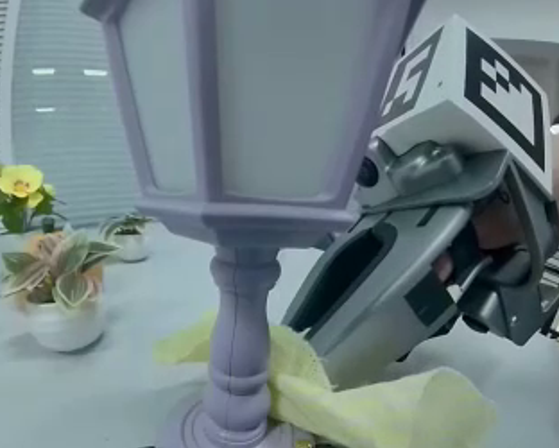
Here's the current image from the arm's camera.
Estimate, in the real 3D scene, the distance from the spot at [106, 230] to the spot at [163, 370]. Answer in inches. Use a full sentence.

The distance from the spot at [106, 230] to the spot at [163, 370] is 11.5 in.

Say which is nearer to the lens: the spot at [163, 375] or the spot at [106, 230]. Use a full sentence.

In this photo, of the spot at [163, 375] and the spot at [106, 230], the one closer to the camera is the spot at [163, 375].

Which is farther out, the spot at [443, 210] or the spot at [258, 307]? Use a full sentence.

Of the spot at [443, 210] and the spot at [258, 307], the one sitting further away is the spot at [443, 210].

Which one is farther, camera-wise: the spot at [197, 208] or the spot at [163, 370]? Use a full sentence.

Checking the spot at [197, 208] against the spot at [163, 370], the farther from the camera turns out to be the spot at [163, 370].

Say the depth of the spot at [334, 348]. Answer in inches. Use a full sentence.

In camera coordinates, the spot at [334, 348] has a depth of 3.8 in.

